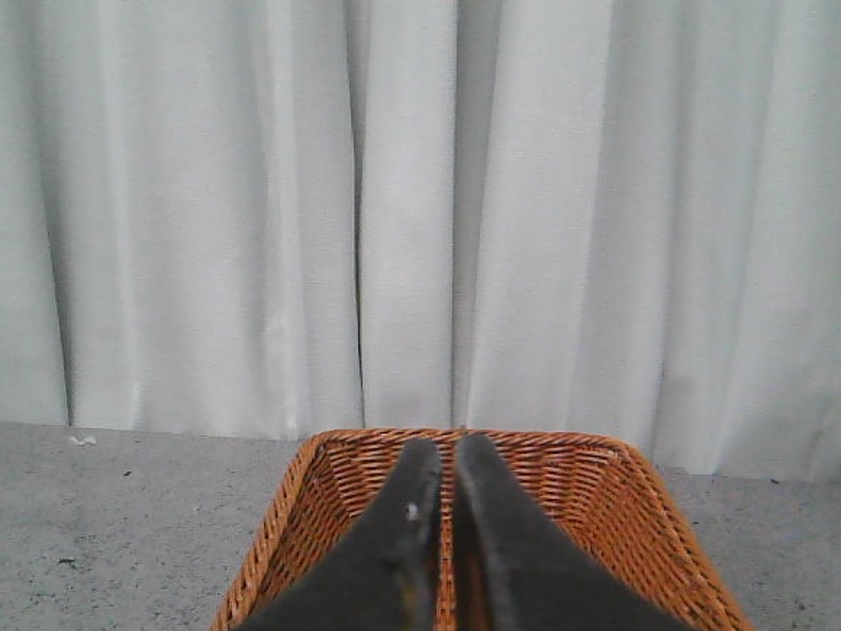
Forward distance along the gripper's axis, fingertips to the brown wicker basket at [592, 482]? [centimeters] roughly 34.8 cm
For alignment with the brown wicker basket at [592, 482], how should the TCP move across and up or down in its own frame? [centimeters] 11.1 cm to the right, 22.2 cm down
